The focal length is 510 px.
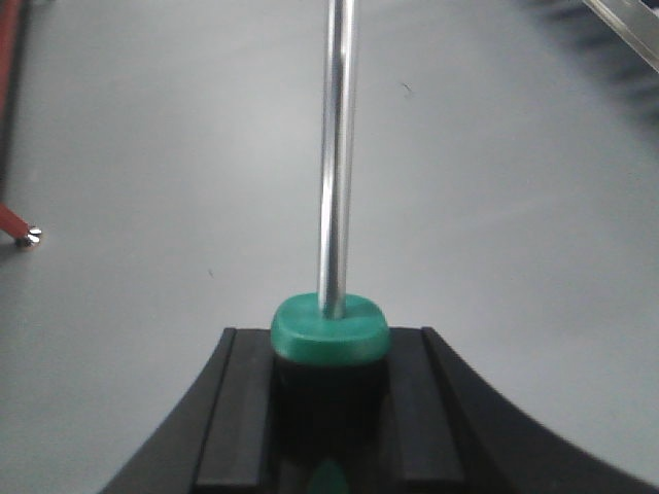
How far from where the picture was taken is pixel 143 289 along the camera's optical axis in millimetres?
1389

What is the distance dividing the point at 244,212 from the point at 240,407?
55.93 inches

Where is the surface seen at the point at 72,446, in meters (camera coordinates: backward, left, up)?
(-1.191, 0.584, -0.496)

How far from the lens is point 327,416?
0.102 meters

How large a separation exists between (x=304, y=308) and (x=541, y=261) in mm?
1317

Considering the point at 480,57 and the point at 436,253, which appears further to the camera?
the point at 480,57

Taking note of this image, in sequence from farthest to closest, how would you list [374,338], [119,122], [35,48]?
[35,48], [119,122], [374,338]

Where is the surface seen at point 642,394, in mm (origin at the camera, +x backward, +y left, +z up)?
(-1100, -669, -350)

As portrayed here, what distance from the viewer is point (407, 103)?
1.662 metres

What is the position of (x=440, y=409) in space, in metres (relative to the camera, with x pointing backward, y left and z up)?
(-0.089, -0.019, -0.031)

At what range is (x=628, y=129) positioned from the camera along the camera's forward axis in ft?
4.907

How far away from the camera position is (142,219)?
151.7 centimetres

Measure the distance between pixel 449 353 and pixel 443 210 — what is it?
135.3 cm

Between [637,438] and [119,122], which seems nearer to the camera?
[637,438]

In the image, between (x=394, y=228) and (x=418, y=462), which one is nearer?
(x=418, y=462)

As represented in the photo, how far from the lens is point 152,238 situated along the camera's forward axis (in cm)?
147.7

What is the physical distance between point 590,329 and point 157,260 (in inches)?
43.94

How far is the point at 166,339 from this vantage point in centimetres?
130.4

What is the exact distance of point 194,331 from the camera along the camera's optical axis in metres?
1.305

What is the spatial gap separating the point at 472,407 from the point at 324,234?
1.75 inches

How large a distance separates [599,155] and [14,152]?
1817mm

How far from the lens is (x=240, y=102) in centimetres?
173.3

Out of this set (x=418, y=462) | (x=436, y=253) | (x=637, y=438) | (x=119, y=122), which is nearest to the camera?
(x=418, y=462)
